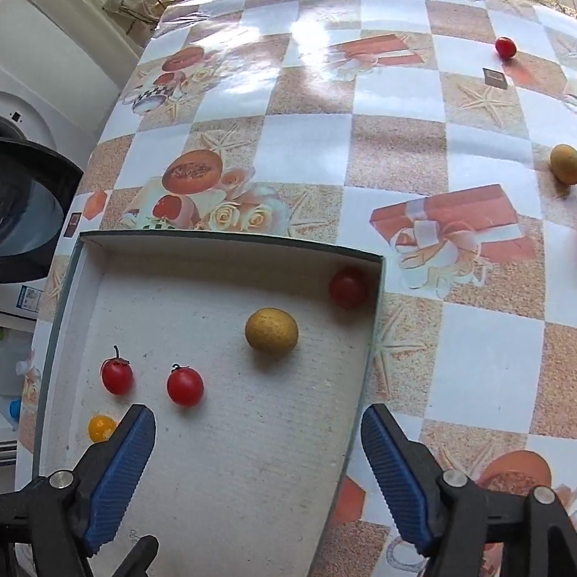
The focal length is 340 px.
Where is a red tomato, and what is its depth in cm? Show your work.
Position in the image: (183, 384)
Edges: (167, 380), (203, 392)
Apparent span = √((203 - 167)² + (392 - 380)²) = 38 px
Real span ≈ 2.2 cm
Distance = focal length · real span / apparent span = 340 · 2.2 / 38 = 19.7 cm
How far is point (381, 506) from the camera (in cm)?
15.9
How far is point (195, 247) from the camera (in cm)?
20.3
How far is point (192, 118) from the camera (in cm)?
25.3
